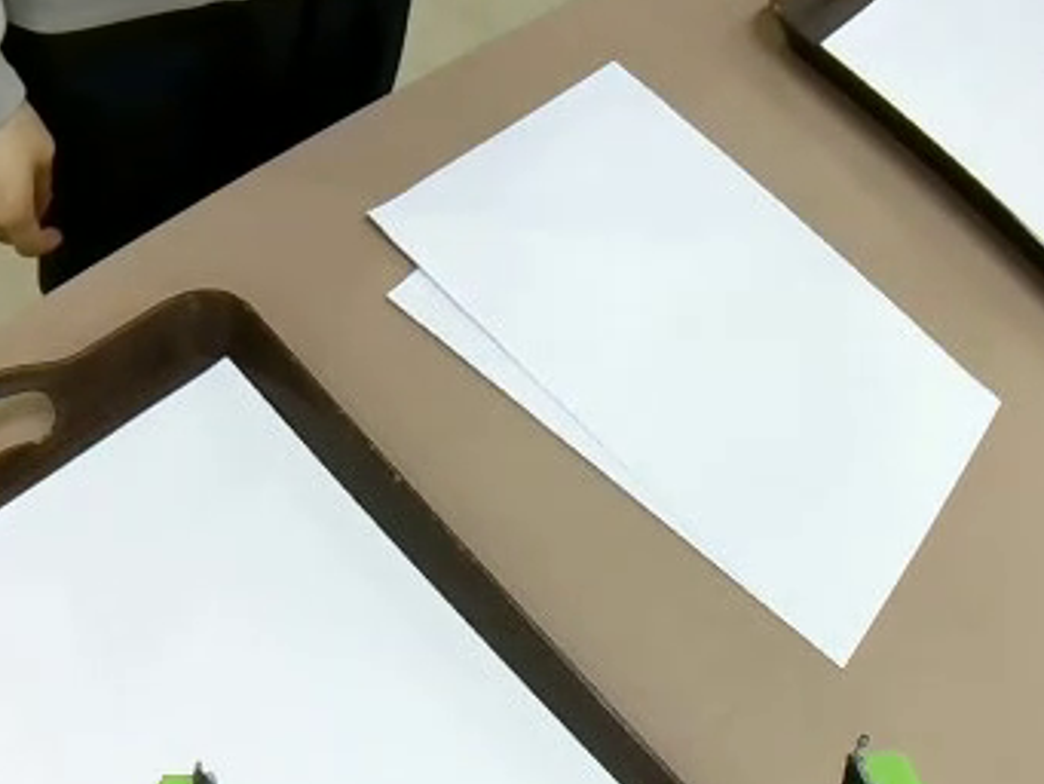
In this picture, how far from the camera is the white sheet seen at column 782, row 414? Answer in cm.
57.5 cm

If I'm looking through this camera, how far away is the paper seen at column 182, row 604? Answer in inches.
18.2 in

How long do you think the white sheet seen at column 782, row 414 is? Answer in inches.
12.9 in

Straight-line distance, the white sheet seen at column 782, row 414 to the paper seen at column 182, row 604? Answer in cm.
32.0 cm

